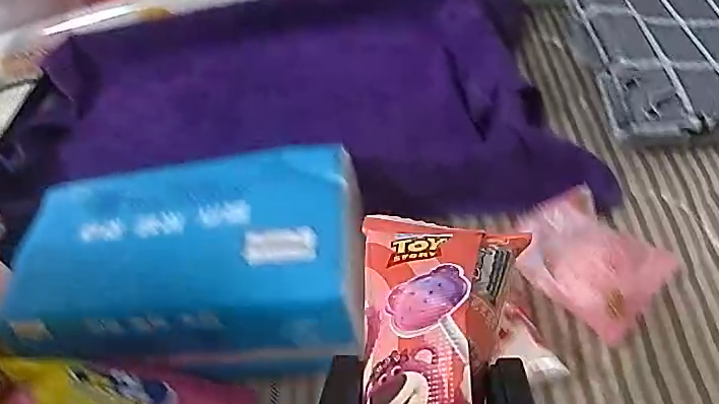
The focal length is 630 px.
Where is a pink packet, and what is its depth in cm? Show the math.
Pixel: (596, 271)
Edges: (555, 301), (611, 228)
Span in pixels = √((611 − 555)² + (301 − 228)²) = 92 px
True span ≈ 4.0 cm
Depth = focal length × true span / span in pixels = 630 × 4.0 / 92 = 27.4 cm
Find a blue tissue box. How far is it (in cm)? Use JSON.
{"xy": [223, 266], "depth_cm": 22.2}
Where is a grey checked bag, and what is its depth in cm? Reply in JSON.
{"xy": [669, 5], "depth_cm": 37.1}
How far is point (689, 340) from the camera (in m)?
0.247
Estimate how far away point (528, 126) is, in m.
0.301
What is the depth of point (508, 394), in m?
0.097
